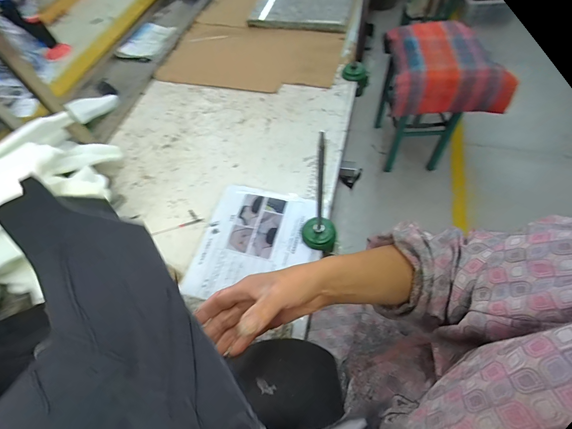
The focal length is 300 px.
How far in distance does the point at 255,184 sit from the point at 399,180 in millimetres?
1014

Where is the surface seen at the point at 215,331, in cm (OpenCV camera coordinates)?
(-7.3, 12.2, 30.8)

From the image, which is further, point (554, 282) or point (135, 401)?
point (554, 282)

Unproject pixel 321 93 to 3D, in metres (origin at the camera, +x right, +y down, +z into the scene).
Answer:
(0.085, -0.291, 0.710)

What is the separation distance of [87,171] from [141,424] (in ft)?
1.524

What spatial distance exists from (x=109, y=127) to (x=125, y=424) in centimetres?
68.2

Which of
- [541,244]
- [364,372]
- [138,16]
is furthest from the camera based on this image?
[138,16]

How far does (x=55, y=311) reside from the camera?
0.581 feet

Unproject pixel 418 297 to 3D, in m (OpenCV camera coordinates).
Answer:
(0.148, 0.093, 0.330)

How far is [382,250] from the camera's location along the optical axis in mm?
349

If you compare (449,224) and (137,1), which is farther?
(449,224)

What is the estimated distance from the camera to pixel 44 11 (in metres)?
0.902

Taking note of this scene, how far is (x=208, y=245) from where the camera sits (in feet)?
1.723

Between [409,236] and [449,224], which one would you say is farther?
[449,224]

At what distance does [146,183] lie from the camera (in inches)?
23.91

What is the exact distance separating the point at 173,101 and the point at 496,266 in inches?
29.48

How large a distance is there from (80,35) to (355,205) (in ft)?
3.716

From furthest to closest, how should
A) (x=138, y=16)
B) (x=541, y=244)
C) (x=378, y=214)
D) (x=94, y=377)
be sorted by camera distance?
(x=378, y=214) > (x=138, y=16) > (x=541, y=244) > (x=94, y=377)

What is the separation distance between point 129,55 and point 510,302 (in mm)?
1036

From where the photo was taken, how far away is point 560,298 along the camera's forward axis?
216 millimetres

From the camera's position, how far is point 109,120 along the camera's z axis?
0.699 metres

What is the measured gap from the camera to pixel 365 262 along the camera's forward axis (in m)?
0.325

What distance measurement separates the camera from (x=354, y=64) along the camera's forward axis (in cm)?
72.5
